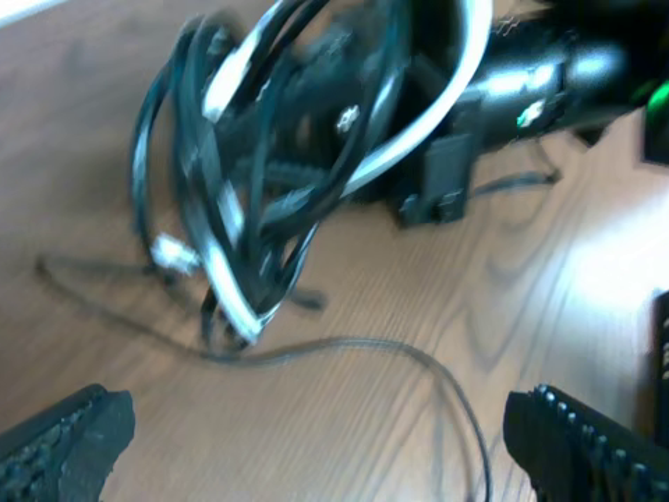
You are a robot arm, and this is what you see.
The distance between the lens and point (636, 237) is 58.1 cm.
In the real scene, point (636, 237) and point (92, 251) are separated by 61.8 cm, point to point.
Looking at point (344, 73) and point (319, 250), what sits nearer the lens is point (344, 73).
Point (417, 373) appears at a camera distance of 37.7 cm.
Along the camera's viewing axis, point (315, 385) is 34.4 cm out.
The distance between the lens and point (92, 251) is 34.1 cm.
The distance from the camera to point (547, 432) comes out to 9.2 cm.
